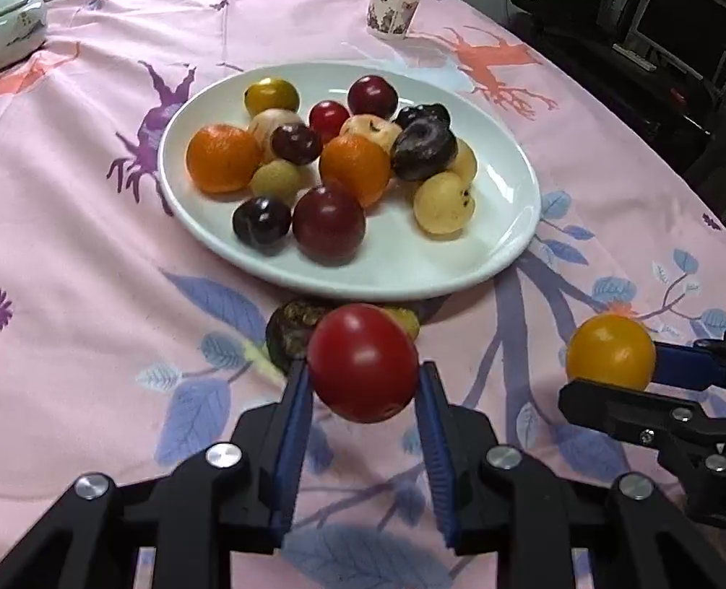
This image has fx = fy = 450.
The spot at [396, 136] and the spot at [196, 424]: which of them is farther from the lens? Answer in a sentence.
Measured from the camera, the farther of the spot at [396, 136] and the spot at [196, 424] is the spot at [396, 136].
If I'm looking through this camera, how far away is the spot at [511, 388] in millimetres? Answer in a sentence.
In camera coordinates, the spot at [511, 388] has a depth of 221 millimeters.
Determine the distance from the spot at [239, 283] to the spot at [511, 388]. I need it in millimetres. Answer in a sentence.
The straight-line distance between the spot at [239, 283] and the spot at [511, 388] is 155 millimeters.
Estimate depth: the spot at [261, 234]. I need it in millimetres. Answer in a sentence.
Looking through the camera, the spot at [261, 234] is about 225 millimeters away.
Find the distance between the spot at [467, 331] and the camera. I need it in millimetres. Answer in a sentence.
The spot at [467, 331] has a depth from the camera of 240 millimeters.
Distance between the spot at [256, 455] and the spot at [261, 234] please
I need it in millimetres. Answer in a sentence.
The distance of the spot at [256, 455] from the spot at [261, 234] is about 158 millimeters.
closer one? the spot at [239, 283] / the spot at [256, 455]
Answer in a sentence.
Of the spot at [239, 283] and the spot at [256, 455], the one in front from the camera's view is the spot at [256, 455].
